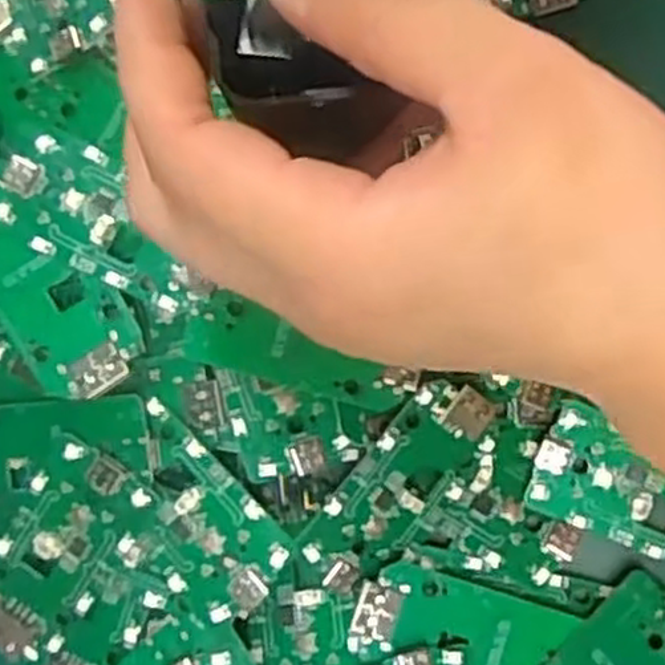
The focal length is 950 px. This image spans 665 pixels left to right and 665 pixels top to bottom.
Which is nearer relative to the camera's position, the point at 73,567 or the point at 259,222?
the point at 259,222

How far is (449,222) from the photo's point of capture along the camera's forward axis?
15.2 centimetres

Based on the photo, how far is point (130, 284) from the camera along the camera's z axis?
0.249 metres

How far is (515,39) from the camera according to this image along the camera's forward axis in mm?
155

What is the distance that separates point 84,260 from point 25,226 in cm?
1.9

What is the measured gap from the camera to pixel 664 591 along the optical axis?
0.262 metres

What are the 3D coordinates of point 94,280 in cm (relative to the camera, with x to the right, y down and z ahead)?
(-6.3, -1.4, 24.9)

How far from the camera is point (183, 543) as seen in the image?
253 millimetres

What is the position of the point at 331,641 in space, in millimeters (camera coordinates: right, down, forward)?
(0, 83, 262)

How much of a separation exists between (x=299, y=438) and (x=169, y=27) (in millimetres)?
118

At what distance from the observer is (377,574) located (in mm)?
260

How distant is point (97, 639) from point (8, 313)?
0.092 metres

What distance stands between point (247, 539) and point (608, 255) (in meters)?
0.136

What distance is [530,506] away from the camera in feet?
0.876

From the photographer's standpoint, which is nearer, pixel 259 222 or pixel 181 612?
pixel 259 222

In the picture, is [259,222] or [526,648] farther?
[526,648]

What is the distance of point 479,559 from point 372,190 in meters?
0.143

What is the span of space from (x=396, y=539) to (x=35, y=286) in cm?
11.9

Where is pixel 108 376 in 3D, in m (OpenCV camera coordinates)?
(-0.058, 0.011, 0.246)

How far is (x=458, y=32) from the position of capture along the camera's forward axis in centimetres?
15.8

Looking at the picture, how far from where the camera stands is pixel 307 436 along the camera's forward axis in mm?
255
